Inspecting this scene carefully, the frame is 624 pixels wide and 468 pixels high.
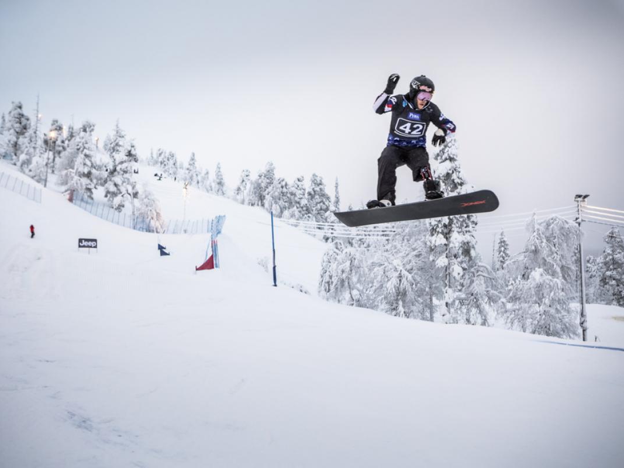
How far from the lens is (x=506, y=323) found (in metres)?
18.2

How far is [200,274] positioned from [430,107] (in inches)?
576

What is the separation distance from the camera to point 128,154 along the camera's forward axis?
36.2 m

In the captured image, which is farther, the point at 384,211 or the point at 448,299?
the point at 448,299

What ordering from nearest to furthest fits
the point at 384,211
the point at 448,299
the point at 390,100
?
the point at 390,100 → the point at 384,211 → the point at 448,299

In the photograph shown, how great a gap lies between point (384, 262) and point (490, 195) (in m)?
15.2

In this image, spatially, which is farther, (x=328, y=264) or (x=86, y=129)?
(x=86, y=129)

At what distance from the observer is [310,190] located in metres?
62.6

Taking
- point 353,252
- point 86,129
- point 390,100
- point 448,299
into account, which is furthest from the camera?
point 86,129

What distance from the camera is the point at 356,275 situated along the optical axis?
2104 centimetres

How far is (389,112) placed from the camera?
4682 millimetres

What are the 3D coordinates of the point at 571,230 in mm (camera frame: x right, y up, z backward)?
(13298, 161, -16912)

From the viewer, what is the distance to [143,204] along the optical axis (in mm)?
34130

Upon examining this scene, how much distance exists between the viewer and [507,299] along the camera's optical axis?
18186 millimetres

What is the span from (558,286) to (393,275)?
25.7 ft

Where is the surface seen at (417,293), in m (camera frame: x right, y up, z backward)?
(5.88, -3.35, -18.16)

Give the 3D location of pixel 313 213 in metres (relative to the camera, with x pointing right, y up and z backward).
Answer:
(0.34, 3.89, -62.35)

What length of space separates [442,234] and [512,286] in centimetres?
517

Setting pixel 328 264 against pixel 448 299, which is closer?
pixel 448 299

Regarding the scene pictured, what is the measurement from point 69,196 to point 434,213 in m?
40.2

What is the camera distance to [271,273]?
29841 millimetres

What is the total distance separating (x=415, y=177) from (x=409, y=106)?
1.01m

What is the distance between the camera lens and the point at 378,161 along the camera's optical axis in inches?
197
